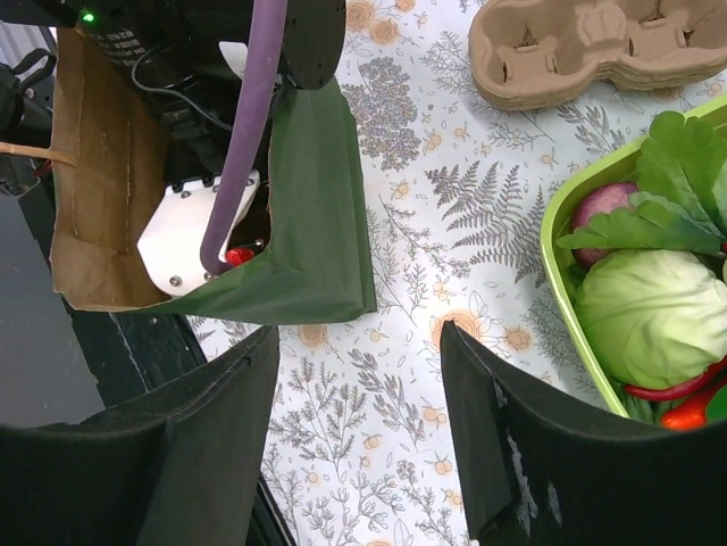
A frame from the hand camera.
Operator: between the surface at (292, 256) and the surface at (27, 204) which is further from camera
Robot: the surface at (27, 204)
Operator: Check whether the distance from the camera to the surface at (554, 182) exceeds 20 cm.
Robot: yes
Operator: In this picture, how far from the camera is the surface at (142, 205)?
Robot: 24.9 cm
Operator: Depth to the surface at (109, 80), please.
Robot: 22.6 cm
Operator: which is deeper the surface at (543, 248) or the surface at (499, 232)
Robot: the surface at (499, 232)
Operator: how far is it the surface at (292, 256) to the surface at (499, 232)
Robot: 28.1 cm
